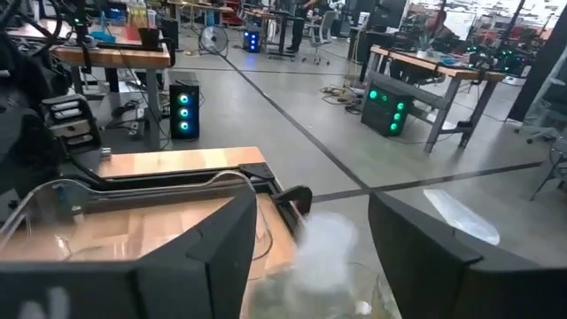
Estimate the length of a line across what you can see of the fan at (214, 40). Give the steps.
Real span ≈ 59.1 cm
Endpoints: (199, 39), (228, 41)
Span in the image = √((228 - 199)² + (41 - 39)²) = 29 px
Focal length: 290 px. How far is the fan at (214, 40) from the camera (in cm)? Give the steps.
Distance from the camera = focal length · real span / span in the image = 290 · 59.1 / 29 = 591.0 cm
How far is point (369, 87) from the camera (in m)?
3.487
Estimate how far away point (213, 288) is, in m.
0.061
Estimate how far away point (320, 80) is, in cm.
520.0
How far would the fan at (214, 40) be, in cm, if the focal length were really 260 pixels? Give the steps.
Distance from the camera = focal length · real span / span in the image = 260 · 59.1 / 29 = 529.9 cm
